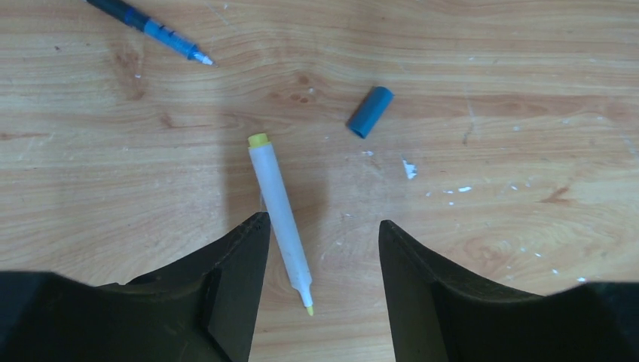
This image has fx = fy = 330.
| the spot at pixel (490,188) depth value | 21.8 centimetres. |
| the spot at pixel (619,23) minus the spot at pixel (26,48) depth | 6.4 centimetres. |
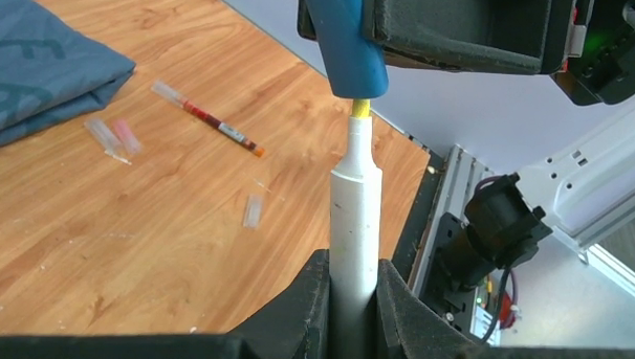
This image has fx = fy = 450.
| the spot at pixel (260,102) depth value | 61.8 centimetres. |
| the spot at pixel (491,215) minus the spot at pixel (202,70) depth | -13.3 centimetres. |
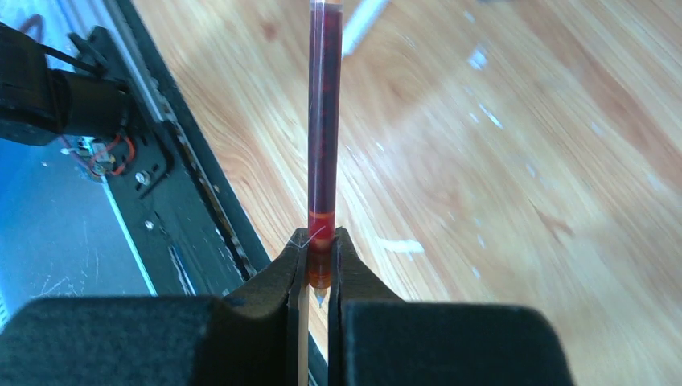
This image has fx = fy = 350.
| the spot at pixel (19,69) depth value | 27.1 centimetres. |
